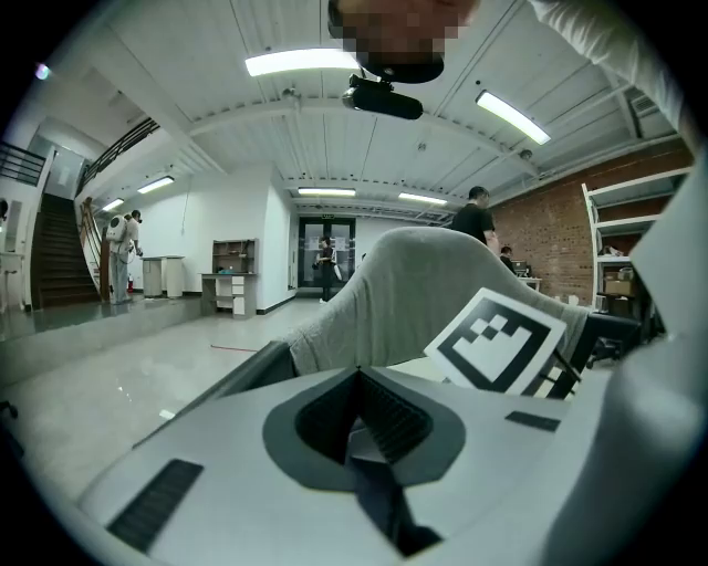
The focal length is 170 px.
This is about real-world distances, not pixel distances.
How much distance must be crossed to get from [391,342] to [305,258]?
4.299 metres

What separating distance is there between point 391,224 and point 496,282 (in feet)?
15.155

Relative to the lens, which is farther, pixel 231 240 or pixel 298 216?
pixel 298 216

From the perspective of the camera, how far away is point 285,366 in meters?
0.108

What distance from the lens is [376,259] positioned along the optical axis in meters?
0.285

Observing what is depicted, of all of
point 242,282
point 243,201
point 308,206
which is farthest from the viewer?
point 308,206

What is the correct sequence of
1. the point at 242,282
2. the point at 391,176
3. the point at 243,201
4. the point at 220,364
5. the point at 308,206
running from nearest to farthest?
the point at 220,364, the point at 242,282, the point at 243,201, the point at 391,176, the point at 308,206

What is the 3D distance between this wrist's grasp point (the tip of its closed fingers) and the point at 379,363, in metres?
0.162

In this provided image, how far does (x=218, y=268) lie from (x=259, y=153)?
2150mm

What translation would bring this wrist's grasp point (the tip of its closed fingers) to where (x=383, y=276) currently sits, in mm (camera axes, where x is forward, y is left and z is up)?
(171, -38, 67)

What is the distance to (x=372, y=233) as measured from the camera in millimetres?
4495

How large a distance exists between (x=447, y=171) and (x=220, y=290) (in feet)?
15.699

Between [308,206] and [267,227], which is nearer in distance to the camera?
[267,227]

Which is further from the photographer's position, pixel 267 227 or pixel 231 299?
pixel 267 227

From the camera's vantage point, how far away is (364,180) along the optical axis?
3.347 m

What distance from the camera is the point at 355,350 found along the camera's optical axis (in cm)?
22.4

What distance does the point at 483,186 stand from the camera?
2.885 m

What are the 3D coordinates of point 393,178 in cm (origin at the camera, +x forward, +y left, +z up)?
(319.5, -80.2, 230.3)

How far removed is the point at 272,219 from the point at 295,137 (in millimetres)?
1494

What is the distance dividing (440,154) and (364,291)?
3.329 meters

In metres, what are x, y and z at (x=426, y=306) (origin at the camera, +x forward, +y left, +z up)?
(0.299, -0.132, -0.041)

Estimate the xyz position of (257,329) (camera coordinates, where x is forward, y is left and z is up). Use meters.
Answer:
(1.896, 1.250, -0.570)

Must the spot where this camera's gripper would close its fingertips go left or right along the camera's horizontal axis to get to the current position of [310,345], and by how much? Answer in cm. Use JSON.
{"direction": "left", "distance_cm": 4.9}

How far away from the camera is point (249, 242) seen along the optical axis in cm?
242.0

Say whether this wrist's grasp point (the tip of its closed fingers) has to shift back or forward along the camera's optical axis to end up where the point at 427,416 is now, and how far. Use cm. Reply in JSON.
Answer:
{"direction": "back", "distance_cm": 4.7}

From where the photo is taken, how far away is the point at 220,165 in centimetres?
211.1

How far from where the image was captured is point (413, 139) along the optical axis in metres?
2.022
